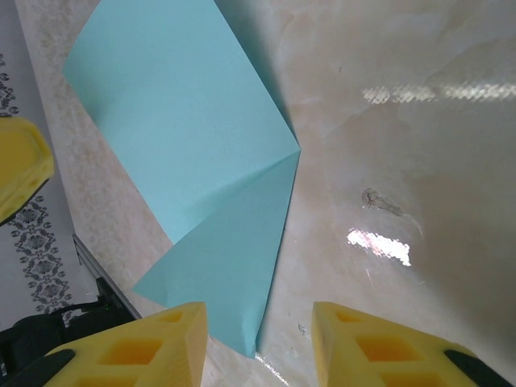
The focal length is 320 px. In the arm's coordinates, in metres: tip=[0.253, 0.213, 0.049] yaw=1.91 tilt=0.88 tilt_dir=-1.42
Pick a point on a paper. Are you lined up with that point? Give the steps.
Paper: at (201, 172)
Going straight down, the gripper lands at: (343, 269)
Offset right in the image ~ -0.091 m
Offset up in the image ~ 0.022 m
Image right, in the arm's axes = (cos(yaw), sin(yaw)) = (cos(1.91), sin(1.91)) = (-0.333, 0.943)
Image up, in the arm's axes = (-sin(yaw), cos(yaw)) = (-0.943, -0.333)
Move = offset right * image right + offset up * image up = -0.091 * (-0.333, 0.943) + 0.022 * (-0.943, -0.333) = (0.010, -0.093) m
New position = tip + move = (0.253, 0.213) + (0.010, -0.093) = (0.263, 0.120) m
Length of the move = sqrt(0.010**2 + (-0.093)**2) = 0.094 m
Lined up (within 0.02 m)? 0.094 >= 0.02, so no
